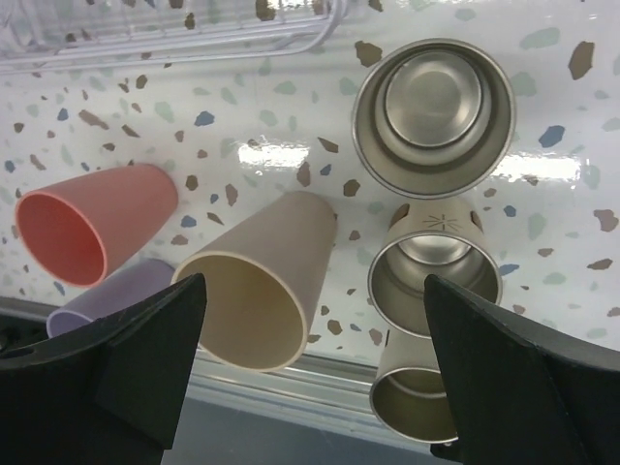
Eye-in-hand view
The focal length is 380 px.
fingertip plane to the tan brown-rimmed cup located at column 438, row 252 - 10.6 centimeters.
finger-to-big beige cup located at column 287, row 246 gap - 7.7 centimeters.
TCP lateral offset to the matte lavender cup located at column 142, row 280 - Left 16.7 centimeters.
lateral move to align with the tan brown-rimmed cup located at column 438, row 252 - Right 9.9 centimeters.
forward reach from the jaw tips to the matte lavender cup located at column 142, row 280 - 12.0 centimeters.
